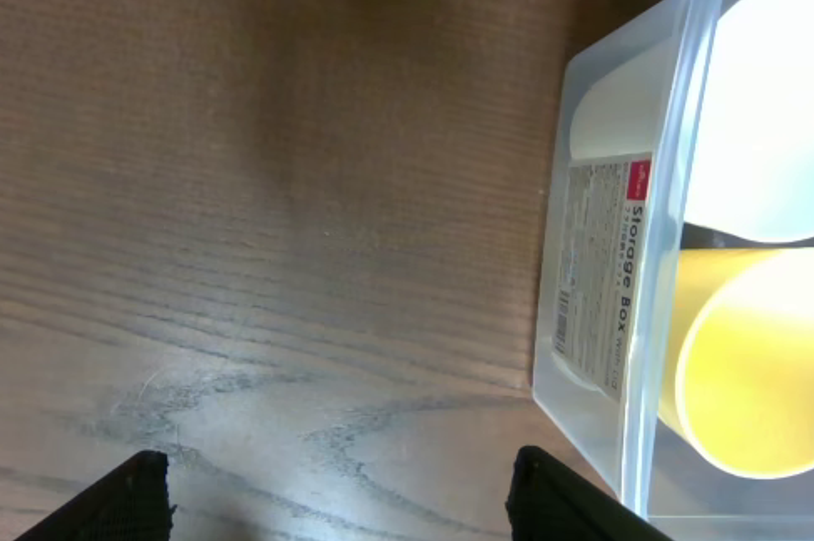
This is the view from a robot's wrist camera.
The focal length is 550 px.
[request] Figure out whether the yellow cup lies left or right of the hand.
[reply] right
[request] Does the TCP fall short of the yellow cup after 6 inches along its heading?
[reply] nope
